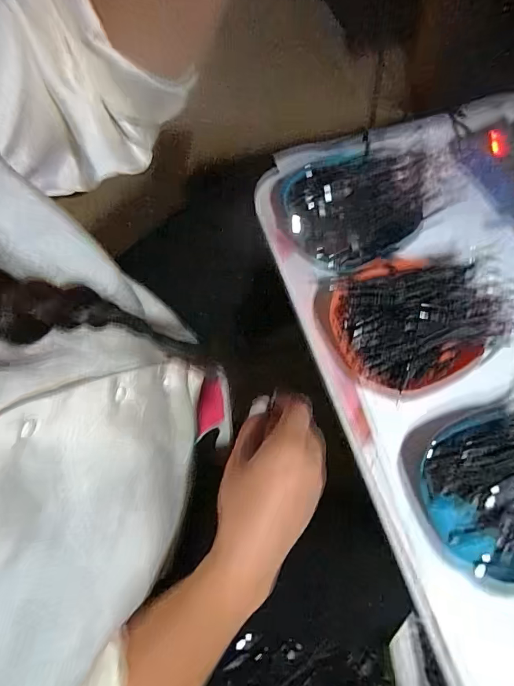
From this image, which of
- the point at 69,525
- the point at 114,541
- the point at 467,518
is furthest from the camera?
the point at 467,518

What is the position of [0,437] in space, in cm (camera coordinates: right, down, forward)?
(-12.7, 4.7, 20.3)

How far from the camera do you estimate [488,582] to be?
347 mm

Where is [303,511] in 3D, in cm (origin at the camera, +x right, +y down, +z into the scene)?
(3.5, 12.6, 30.7)

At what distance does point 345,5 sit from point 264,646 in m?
0.921

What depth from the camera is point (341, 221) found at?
0.445 m

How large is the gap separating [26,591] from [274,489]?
16.2 cm

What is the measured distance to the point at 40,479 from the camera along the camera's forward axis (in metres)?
0.224

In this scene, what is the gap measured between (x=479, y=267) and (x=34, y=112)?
0.405 metres

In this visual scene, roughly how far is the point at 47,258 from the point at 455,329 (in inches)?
13.98

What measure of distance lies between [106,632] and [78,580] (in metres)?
0.050

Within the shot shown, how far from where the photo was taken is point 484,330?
395 mm

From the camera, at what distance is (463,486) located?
0.374 meters

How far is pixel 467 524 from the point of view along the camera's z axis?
0.372 meters

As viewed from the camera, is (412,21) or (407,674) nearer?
(407,674)

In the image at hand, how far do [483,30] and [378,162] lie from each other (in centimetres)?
36.1

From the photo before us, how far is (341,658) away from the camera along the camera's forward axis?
0.553 metres

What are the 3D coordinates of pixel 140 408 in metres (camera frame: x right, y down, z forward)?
(-0.088, 0.050, 0.310)

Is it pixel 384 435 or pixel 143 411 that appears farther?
pixel 384 435

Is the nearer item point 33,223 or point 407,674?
point 33,223

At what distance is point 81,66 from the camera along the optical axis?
0.865 ft

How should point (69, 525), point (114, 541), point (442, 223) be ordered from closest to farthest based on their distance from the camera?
point (69, 525) < point (114, 541) < point (442, 223)

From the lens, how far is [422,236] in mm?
442
